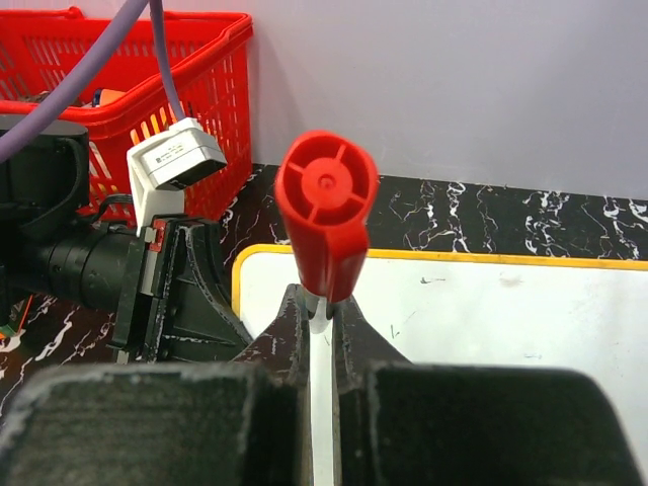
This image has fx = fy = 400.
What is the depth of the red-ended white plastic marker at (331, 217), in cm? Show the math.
True size ≈ 1.3 cm
Opposite edges: (279, 209), (364, 223)
Apparent size = √((364 - 279)² + (223 - 209)²) = 86 px
Distance = focal length × true size / apparent size = 400 × 1.3 / 86 = 6.0 cm
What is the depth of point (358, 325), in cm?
10.6
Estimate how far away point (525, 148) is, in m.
0.573
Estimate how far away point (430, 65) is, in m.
0.527
